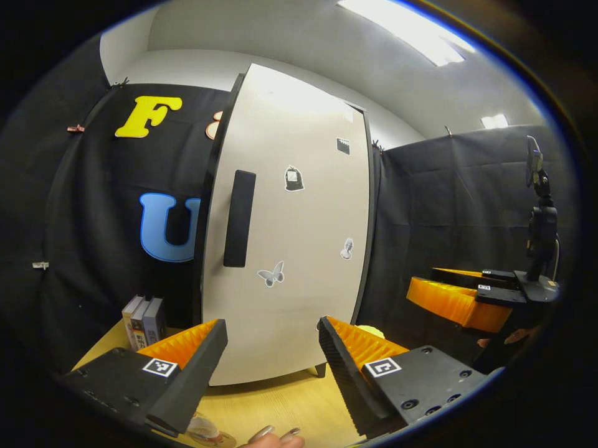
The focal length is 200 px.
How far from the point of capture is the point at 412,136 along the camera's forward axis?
180.3 centimetres

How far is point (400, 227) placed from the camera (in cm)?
120.5

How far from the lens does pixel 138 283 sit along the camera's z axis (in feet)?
1.88

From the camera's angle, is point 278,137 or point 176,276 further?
point 176,276

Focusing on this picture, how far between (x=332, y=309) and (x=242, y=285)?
0.23 meters

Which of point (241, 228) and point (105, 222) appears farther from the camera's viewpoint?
point (105, 222)

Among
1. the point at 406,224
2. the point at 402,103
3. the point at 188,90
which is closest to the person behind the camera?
the point at 188,90

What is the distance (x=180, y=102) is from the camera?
2.256ft

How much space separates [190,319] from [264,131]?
0.84m

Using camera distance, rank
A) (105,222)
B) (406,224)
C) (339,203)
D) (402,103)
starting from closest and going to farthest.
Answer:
(339,203) < (105,222) < (406,224) < (402,103)

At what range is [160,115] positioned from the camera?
0.64m

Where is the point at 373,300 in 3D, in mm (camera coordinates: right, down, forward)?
(540, 602, 1241)

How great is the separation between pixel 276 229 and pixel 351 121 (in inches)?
15.54

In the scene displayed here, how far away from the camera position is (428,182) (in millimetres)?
1067

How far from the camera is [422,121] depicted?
5.406ft

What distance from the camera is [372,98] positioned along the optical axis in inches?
61.57

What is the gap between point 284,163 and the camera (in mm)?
382

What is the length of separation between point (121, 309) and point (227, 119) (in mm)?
921

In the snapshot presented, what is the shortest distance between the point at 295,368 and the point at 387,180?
1.39 metres

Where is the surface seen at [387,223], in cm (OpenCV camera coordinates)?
(61.6, -0.4, 128.2)

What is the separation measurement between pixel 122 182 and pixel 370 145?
0.92 m

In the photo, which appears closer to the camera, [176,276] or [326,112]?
[326,112]

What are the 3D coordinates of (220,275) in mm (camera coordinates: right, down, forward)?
(-132, 102, 311)
